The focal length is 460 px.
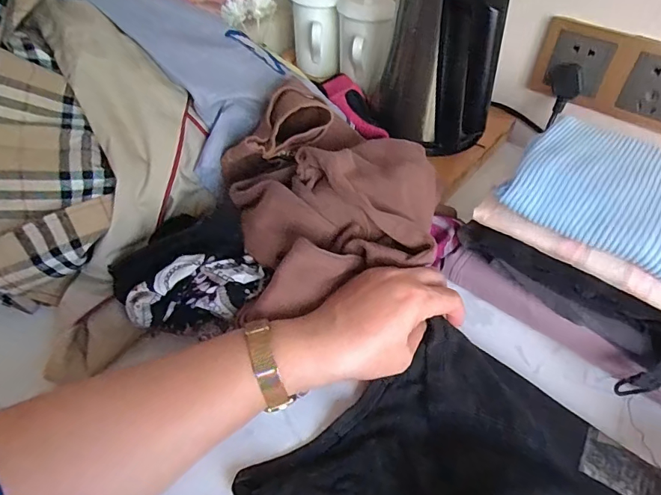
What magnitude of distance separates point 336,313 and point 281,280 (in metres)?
0.05

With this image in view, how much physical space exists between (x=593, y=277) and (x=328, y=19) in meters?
0.49

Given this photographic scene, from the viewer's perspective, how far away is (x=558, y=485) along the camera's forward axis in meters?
0.29

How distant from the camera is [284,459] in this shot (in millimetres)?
317

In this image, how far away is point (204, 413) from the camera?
0.29m

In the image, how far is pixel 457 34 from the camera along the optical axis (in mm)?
446

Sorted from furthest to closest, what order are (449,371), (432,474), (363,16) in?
(363,16)
(449,371)
(432,474)

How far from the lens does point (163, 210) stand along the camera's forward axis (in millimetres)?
411

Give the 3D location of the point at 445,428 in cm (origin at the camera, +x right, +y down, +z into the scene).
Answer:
(8.3, 12.9, 32.1)

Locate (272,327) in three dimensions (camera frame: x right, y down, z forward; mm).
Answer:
(-39, 54, 309)

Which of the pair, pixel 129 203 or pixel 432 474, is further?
pixel 129 203

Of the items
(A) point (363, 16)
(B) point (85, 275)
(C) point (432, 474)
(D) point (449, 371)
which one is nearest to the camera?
(C) point (432, 474)

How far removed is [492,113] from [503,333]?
0.33 meters

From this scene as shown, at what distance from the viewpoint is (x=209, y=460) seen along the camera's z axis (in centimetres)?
31.3

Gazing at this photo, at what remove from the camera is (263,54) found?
472mm

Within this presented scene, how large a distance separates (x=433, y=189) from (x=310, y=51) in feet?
1.23

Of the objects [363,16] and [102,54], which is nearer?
[102,54]

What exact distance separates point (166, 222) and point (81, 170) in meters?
0.08

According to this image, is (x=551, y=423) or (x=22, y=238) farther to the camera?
(x=22, y=238)

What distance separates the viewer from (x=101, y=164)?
1.253ft

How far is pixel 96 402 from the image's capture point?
29.1 centimetres

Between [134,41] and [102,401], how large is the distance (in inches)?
11.51

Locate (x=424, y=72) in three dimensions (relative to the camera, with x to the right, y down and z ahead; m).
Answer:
(0.108, -0.201, 0.516)
